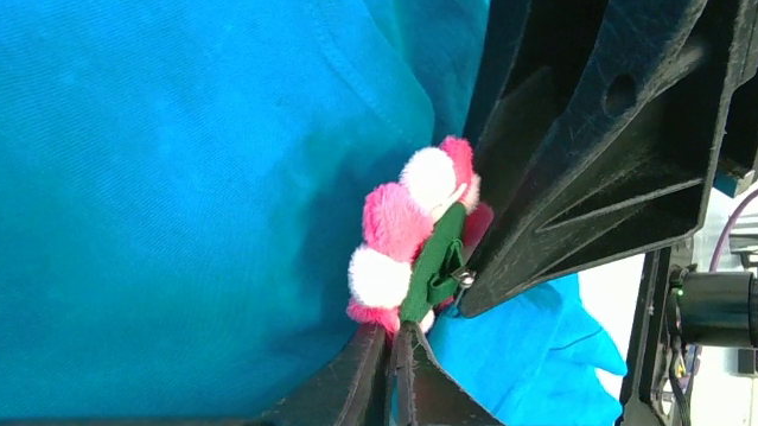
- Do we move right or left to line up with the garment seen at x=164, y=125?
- Left
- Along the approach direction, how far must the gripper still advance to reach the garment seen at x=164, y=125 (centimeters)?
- About 1.5 centimetres
